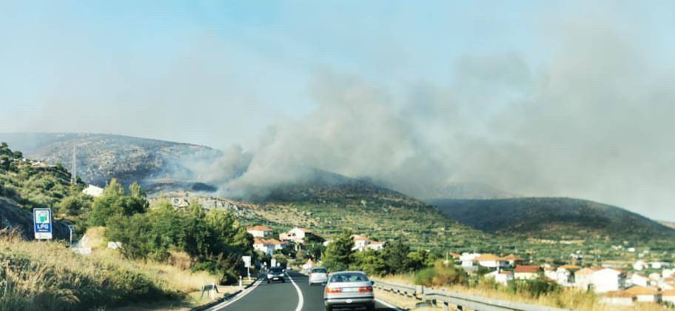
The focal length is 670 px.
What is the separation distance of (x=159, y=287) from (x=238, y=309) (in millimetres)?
5267

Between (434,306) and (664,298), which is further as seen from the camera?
(434,306)

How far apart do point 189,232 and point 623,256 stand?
115ft

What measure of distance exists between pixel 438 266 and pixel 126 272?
18091 mm

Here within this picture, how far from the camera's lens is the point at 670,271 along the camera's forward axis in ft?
92.5

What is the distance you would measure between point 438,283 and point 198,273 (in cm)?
2257

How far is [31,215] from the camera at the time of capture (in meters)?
51.0

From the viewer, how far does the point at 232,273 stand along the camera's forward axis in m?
59.7

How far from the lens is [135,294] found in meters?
26.4

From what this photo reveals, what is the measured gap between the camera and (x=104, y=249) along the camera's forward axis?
51.7 m

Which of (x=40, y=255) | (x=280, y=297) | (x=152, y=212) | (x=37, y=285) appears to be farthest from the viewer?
(x=152, y=212)

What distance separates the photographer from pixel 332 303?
23.5m

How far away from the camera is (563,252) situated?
2458 inches

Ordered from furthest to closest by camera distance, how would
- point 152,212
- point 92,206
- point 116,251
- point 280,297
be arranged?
point 92,206 → point 152,212 → point 116,251 → point 280,297

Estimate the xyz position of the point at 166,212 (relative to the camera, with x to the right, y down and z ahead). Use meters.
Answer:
(-15.81, 5.29, 61.69)

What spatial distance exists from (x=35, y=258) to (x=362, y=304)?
35.9 ft

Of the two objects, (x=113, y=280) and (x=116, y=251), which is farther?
(x=116, y=251)

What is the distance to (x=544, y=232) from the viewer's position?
78.6 metres

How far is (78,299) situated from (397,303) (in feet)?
45.1

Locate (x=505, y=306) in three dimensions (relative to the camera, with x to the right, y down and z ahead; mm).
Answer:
(4415, 3950, 17531)

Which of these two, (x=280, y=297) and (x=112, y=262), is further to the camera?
(x=280, y=297)

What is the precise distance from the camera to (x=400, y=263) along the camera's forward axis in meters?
71.2

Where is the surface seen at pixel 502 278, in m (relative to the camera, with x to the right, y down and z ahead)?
(8.04, 5.95, 32.50)
